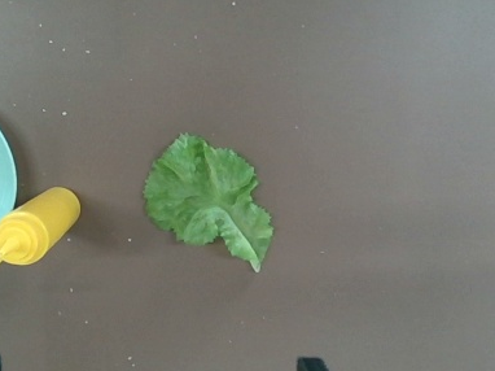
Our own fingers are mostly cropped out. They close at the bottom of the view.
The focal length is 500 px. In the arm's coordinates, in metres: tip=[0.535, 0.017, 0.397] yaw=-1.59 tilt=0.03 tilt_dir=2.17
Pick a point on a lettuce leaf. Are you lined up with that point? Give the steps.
Lettuce leaf: pixel (200, 184)
Where the gripper would land: (184, 192)
Offset right in the image: about 0.018 m
Offset up in the image: about 0.008 m
Image right, in the arm's axes = (cos(yaw), sin(yaw)) = (cos(-1.59), sin(-1.59)) = (-0.019, -1.000)
Image up, in the arm's axes = (-sin(yaw), cos(yaw)) = (1.000, -0.019)
Move = offset right * image right + offset up * image up = 0.018 * (-0.019, -1.000) + 0.008 * (1.000, -0.019) = (0.008, -0.018) m
Goal = tip + move = (0.535, 0.017) + (0.008, -0.018) = (0.543, -0.001) m
Distance to move = sqrt(0.008^2 + (-0.018)^2) = 0.01970 m
Lined up (within 0.02 m)? 0.01970 < 0.02, so yes
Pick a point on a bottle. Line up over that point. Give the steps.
Bottle: pixel (30, 230)
Where the gripper would land: (184, 192)
Offset right in the image: about -0.124 m
Offset up in the image: about -0.009 m
Image right, in the arm's axes = (cos(yaw), sin(yaw)) = (cos(-1.59), sin(-1.59)) = (-0.019, -1.000)
Image up, in the arm's axes = (-sin(yaw), cos(yaw)) = (1.000, -0.019)
Move = offset right * image right + offset up * image up = -0.124 * (-0.019, -1.000) + (-0.009) * (1.000, -0.019) = (-0.007, 0.124) m
Goal = tip + move = (0.535, 0.017) + (-0.007, 0.124) = (0.528, 0.141) m
Distance to move = sqrt((-0.007)^2 + 0.124^2) = 0.124 m
Lined up to begin with (within 0.02 m)? 0.124 >= 0.02, so no
